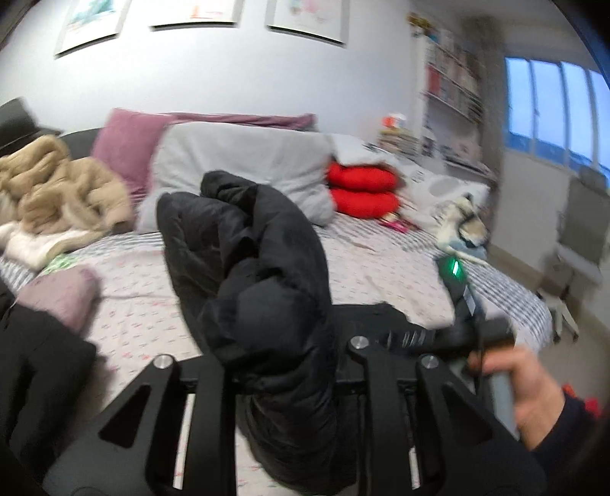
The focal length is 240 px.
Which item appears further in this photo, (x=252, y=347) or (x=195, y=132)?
(x=195, y=132)

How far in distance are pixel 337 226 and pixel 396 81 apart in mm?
1316

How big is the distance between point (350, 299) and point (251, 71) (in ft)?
4.004

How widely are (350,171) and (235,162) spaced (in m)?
0.523

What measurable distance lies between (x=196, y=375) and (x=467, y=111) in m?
2.784

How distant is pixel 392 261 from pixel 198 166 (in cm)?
77.8

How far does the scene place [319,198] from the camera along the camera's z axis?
1.008 m

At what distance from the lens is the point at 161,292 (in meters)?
0.496

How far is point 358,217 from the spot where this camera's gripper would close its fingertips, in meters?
1.001

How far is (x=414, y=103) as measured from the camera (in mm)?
1458

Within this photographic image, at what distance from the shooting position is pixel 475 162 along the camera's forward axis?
72.41 inches

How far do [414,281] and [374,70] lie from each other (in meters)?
1.478

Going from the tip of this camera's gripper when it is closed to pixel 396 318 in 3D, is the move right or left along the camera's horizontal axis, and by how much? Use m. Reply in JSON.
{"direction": "right", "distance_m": 0.087}

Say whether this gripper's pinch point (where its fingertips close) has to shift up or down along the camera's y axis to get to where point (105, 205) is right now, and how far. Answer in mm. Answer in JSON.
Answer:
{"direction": "up", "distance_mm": 187}

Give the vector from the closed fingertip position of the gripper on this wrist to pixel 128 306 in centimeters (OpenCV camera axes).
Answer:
(-38.7, 10.3, 30.7)

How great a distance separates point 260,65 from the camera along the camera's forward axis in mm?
1004

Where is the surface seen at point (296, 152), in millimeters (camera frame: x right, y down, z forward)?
(5, -427, 1013)

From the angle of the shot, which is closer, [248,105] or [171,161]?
[171,161]

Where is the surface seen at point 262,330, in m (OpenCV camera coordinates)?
(-0.010, 0.026, 0.069)

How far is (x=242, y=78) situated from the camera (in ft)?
3.285

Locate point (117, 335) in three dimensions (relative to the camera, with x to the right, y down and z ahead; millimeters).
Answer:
(-366, 182, 360)

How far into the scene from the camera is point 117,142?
0.780 metres

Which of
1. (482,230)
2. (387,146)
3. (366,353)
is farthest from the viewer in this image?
(387,146)

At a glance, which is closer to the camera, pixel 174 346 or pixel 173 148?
pixel 174 346

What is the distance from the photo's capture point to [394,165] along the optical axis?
1080mm

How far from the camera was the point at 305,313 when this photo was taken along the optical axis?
7.8 cm

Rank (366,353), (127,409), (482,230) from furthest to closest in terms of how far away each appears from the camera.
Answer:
(482,230) → (366,353) → (127,409)
